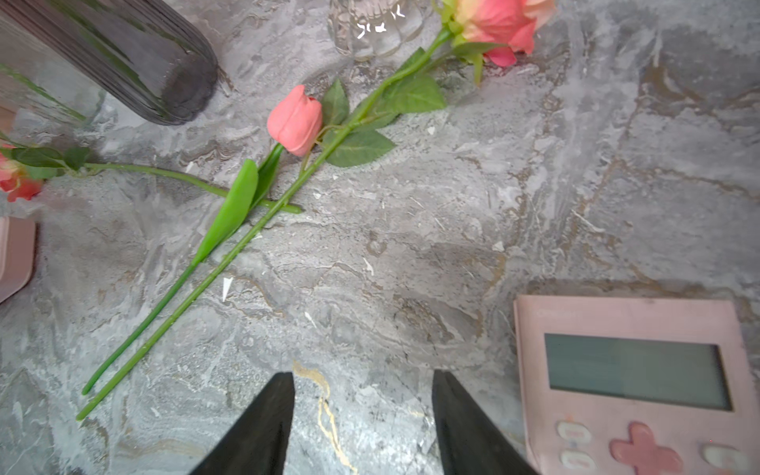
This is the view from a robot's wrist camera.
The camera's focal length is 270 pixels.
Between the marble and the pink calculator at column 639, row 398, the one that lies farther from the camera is the marble.
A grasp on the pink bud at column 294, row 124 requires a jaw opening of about 4 centimetres.
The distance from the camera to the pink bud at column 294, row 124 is 20 centimetres.
